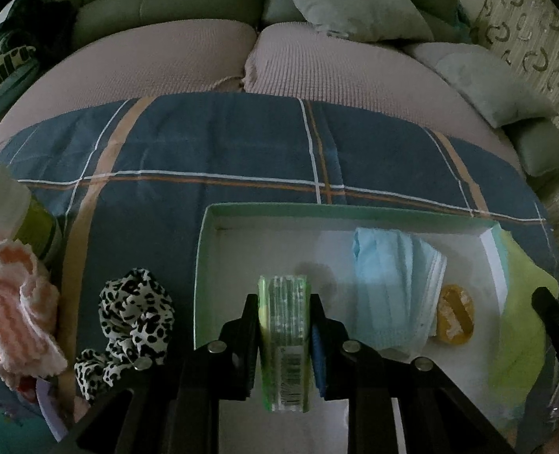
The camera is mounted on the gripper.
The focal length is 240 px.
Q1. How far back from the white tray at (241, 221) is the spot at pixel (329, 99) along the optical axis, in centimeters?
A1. approx. 15.1 cm

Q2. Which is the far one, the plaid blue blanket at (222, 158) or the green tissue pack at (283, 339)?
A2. the plaid blue blanket

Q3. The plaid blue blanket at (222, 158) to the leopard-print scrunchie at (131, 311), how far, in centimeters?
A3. approx. 14.5 cm

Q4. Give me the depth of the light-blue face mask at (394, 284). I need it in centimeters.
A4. approx. 13.8 cm

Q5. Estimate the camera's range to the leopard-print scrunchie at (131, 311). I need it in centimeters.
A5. approx. 11.3 cm

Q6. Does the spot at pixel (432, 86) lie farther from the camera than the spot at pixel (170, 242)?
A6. yes

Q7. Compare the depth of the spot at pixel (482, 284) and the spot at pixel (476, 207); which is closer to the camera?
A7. the spot at pixel (482, 284)

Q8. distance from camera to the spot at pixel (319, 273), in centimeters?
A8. approx. 16.4 cm

